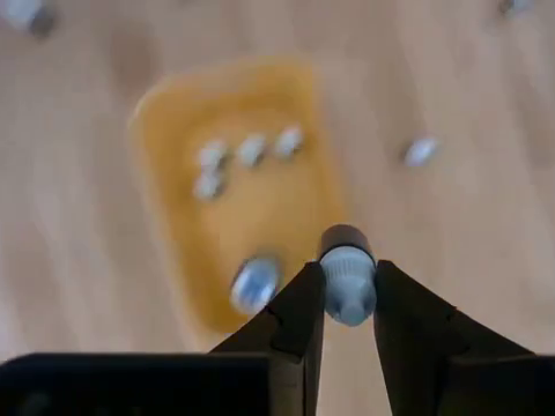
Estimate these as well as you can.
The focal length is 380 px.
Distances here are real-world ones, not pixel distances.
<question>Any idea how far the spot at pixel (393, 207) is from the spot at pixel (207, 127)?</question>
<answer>around 194 mm</answer>
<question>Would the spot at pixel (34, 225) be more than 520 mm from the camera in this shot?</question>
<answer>no</answer>
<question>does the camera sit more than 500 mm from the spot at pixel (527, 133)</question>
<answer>no</answer>
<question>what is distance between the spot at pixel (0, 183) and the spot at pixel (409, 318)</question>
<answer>around 415 mm</answer>
